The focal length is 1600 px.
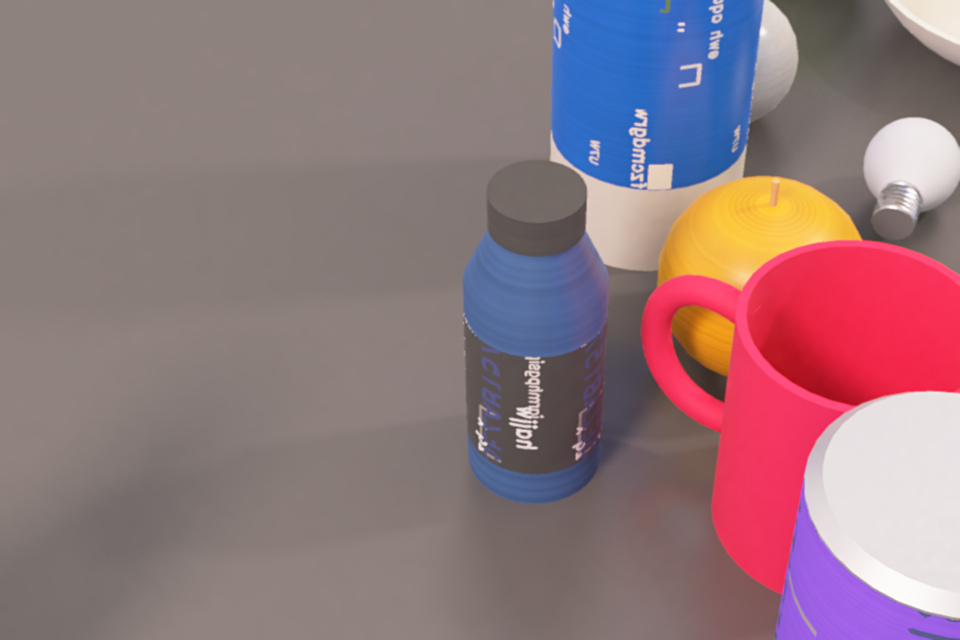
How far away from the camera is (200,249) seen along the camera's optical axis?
636 mm

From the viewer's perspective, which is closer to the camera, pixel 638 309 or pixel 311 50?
pixel 638 309

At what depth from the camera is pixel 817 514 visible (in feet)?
1.293

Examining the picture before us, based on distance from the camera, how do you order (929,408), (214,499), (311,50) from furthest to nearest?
(311,50) > (214,499) > (929,408)

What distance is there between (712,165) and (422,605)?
0.201 m

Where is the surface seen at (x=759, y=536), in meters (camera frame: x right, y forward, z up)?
(0.087, 0.499, -0.068)

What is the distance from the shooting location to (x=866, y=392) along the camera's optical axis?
0.538 m

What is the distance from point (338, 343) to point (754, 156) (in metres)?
0.202

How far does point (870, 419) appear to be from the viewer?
413mm

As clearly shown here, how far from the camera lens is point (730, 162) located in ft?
1.977

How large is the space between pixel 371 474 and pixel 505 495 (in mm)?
47

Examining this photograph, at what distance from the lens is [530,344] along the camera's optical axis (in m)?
0.487

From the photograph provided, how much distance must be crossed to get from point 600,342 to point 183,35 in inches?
13.16

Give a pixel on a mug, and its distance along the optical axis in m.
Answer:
[822, 344], 0.527 m

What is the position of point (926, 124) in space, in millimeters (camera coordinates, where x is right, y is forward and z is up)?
(175, 627, 77)

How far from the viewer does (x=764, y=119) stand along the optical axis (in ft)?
2.276

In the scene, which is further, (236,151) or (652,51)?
(236,151)

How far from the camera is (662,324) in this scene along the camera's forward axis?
523 millimetres
